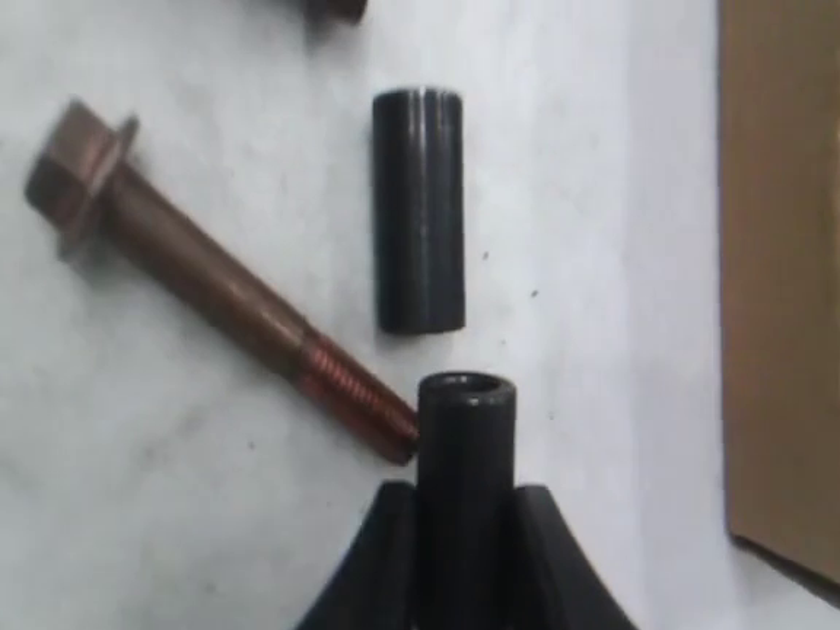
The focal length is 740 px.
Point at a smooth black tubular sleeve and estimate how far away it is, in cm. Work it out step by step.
Location: (463, 425)
Edge pixels: (416, 510), (511, 512)
Apparent size = √((511 - 416)² + (512 - 510)²) = 95 px
True size ≈ 1.5 cm
Depth = focal length · true size / apparent size = 740 · 1.5 / 95 = 11.7 cm
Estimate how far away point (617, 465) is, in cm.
19.2
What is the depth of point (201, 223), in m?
0.14
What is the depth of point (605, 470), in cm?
19.1
